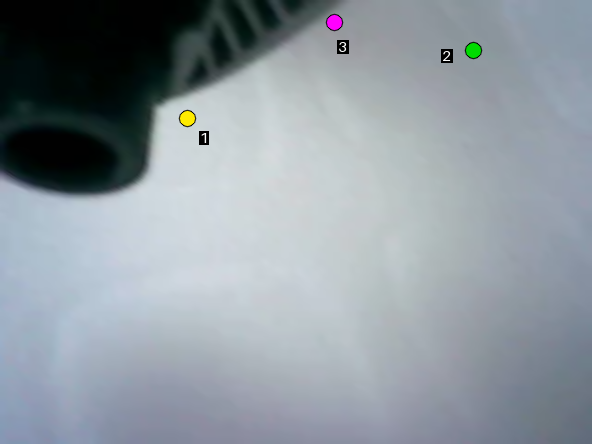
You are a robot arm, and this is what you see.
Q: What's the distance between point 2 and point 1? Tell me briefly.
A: 4.5 inches
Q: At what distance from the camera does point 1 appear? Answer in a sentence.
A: I'd say 7.0 inches.
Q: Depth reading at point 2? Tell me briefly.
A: Maybe 6.2 inches.
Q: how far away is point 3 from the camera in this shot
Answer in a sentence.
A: It's roughly 6.1 inches from the lens.
